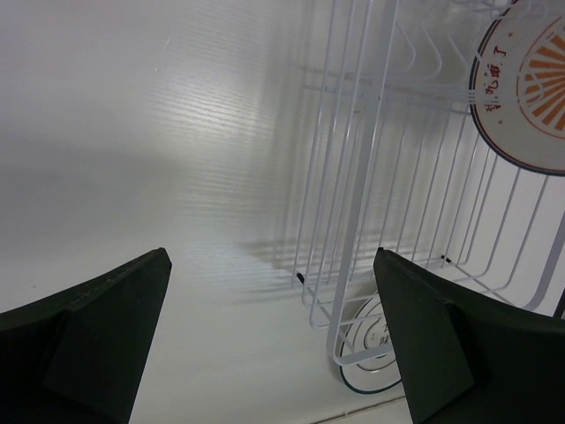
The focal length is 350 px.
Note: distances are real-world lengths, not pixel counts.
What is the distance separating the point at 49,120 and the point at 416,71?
1.102ft

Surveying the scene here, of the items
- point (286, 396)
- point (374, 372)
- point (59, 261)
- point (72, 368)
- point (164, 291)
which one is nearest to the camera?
point (72, 368)

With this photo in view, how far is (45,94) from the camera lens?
0.23 m

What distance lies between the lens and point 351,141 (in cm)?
35.2

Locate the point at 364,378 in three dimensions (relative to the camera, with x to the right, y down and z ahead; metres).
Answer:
(0.109, 0.230, 0.476)

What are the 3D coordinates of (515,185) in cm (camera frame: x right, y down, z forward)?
(33.3, -4.0, 49.8)

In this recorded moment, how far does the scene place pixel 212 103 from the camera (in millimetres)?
276

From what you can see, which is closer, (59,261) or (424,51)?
(59,261)

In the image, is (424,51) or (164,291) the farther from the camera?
(424,51)

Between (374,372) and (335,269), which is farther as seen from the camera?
(374,372)

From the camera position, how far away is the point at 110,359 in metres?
0.10

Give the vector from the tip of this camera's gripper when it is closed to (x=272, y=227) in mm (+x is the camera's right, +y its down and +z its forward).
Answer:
(-6, -4, 188)

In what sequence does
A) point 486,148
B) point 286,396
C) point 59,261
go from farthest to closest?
1. point 486,148
2. point 286,396
3. point 59,261

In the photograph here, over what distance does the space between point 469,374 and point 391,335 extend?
0.05 metres

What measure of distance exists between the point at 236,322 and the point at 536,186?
502mm

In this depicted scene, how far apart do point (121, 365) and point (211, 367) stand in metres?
0.28

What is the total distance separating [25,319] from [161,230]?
0.22m

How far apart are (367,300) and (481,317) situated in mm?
373

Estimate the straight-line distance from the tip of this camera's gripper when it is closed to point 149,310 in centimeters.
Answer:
5.2

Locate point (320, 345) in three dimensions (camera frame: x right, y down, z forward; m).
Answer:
(0.041, 0.162, 0.419)

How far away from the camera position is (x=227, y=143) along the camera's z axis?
0.29 metres

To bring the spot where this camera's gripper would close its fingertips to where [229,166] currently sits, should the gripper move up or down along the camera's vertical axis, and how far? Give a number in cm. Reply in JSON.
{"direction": "up", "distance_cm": 5.8}

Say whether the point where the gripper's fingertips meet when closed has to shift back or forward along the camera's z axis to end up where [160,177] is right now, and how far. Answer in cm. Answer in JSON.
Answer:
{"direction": "forward", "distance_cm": 12.6}

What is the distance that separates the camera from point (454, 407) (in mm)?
81

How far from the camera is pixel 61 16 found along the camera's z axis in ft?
0.71

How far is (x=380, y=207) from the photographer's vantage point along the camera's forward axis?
1.302 feet

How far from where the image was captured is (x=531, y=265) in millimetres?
605
